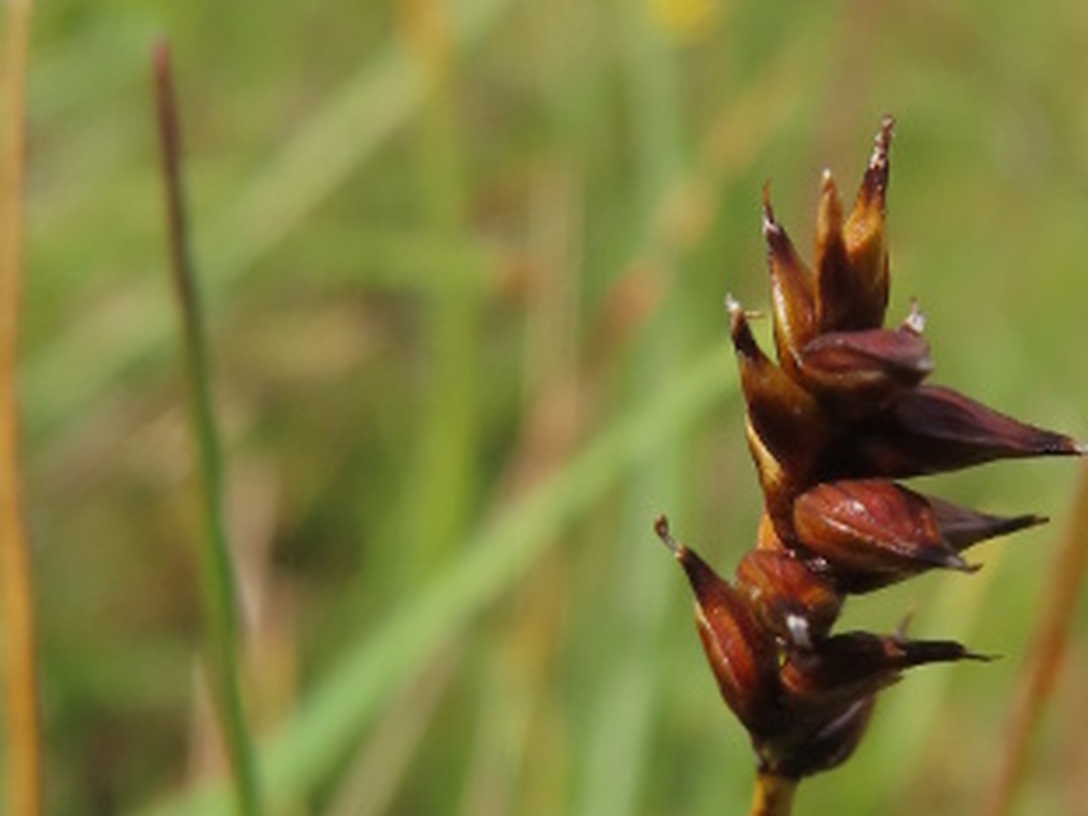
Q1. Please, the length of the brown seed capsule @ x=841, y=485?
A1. 1.2 cm.

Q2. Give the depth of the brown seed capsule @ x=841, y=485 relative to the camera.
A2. 6.6 cm.

